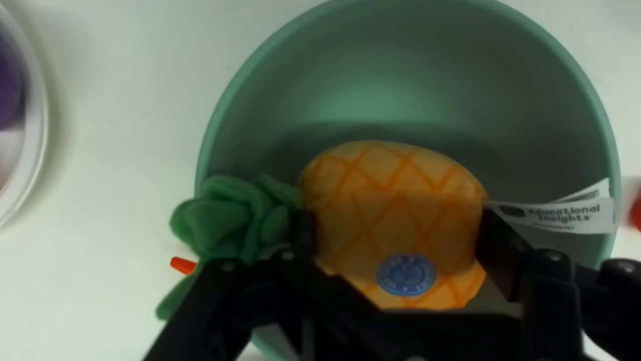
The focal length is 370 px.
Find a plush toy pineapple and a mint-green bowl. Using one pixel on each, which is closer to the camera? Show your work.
Plush toy pineapple: pixel (394, 198), depth ≈ 14.6 cm
Mint-green bowl: pixel (437, 74), depth ≈ 18.7 cm
Compare the depths: 14.6 < 18.7
Closer: plush toy pineapple
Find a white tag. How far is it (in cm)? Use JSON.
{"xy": [579, 213], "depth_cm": 14.5}
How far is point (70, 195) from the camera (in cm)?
23.0
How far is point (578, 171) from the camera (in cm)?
17.7
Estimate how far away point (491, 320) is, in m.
0.09
